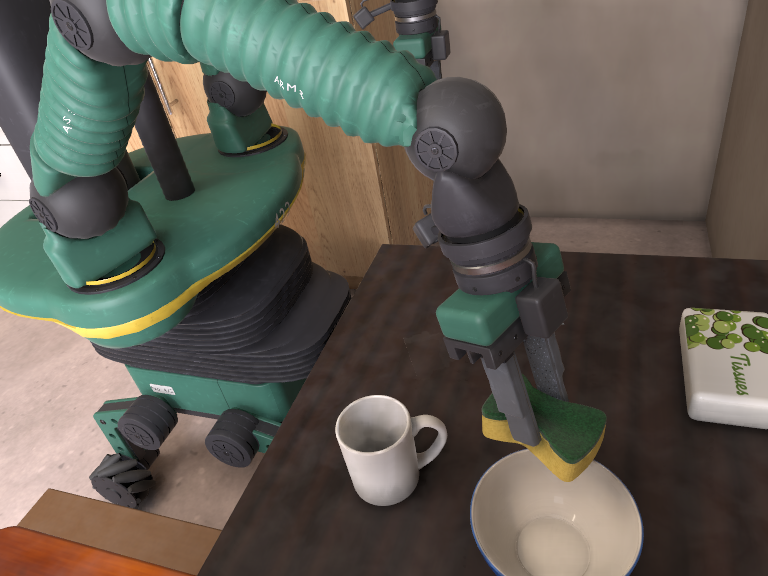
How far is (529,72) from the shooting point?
1.63 m

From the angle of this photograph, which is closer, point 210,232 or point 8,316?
point 210,232

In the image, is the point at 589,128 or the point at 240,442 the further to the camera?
the point at 589,128

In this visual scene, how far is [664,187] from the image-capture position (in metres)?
1.71

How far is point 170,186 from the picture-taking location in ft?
2.99

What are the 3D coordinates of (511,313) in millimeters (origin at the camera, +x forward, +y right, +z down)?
(434, 95, 19)

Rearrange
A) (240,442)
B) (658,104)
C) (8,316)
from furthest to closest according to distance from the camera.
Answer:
(8,316) > (658,104) > (240,442)

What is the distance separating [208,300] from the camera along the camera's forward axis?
3.026 ft

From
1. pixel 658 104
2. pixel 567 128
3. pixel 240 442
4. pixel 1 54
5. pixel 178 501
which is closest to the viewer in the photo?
pixel 1 54

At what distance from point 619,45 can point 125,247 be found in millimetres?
1341

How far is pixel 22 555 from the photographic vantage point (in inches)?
19.06

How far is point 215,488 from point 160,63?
1004 mm

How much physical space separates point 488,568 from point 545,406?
0.18 meters

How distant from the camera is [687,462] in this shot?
0.62 m

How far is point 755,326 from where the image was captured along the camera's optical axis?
2.294 ft

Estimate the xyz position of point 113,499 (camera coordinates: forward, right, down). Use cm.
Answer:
(122.2, -56.8, 44.4)

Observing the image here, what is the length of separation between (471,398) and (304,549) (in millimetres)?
269

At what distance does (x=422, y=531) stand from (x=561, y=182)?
1.42m

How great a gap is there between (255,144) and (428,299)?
17.44 inches

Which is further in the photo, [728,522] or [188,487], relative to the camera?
[188,487]

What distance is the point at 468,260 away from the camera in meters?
0.42

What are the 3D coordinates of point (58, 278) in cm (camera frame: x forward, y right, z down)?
(78.7, -44.0, -1.3)

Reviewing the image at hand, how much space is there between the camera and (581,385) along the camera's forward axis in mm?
727
